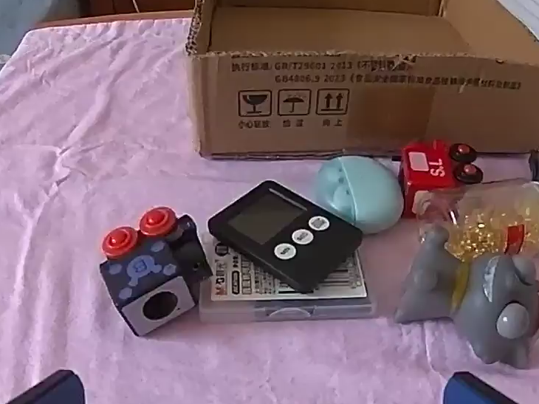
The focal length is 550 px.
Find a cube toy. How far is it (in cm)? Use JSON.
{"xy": [153, 267], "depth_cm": 24.9}
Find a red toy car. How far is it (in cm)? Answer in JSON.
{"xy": [433, 168], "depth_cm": 31.5}
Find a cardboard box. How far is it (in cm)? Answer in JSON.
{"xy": [314, 55], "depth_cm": 30.5}
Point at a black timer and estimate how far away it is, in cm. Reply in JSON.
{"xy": [297, 241], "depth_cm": 27.8}
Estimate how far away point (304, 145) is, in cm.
35.2
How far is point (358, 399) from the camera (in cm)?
23.8
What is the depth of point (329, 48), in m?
0.457
